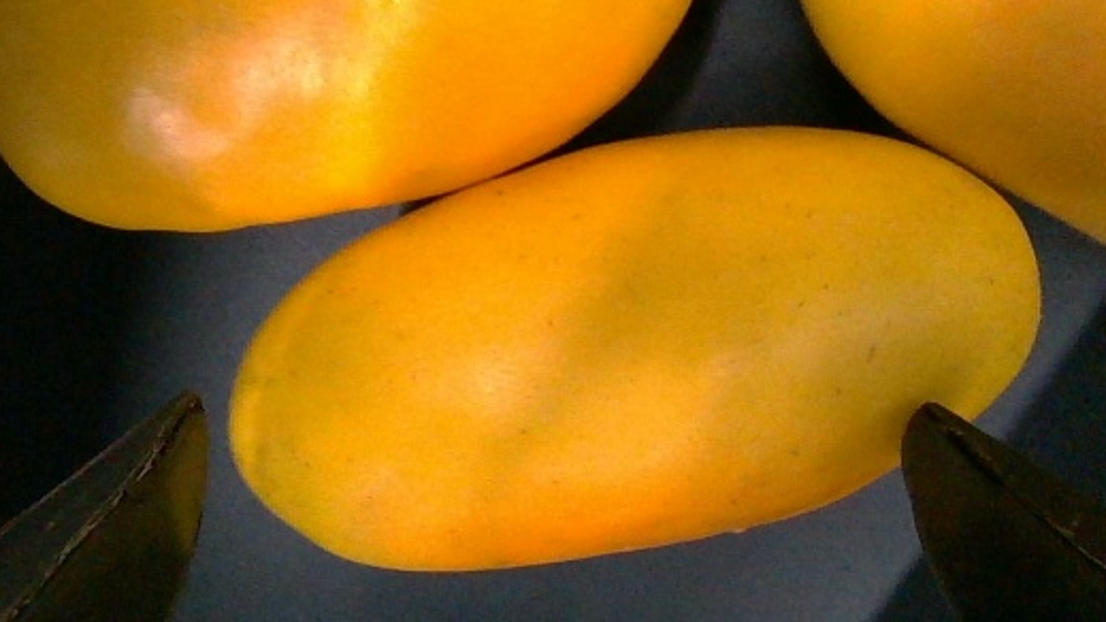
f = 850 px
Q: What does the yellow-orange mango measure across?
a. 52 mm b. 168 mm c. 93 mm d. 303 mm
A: a
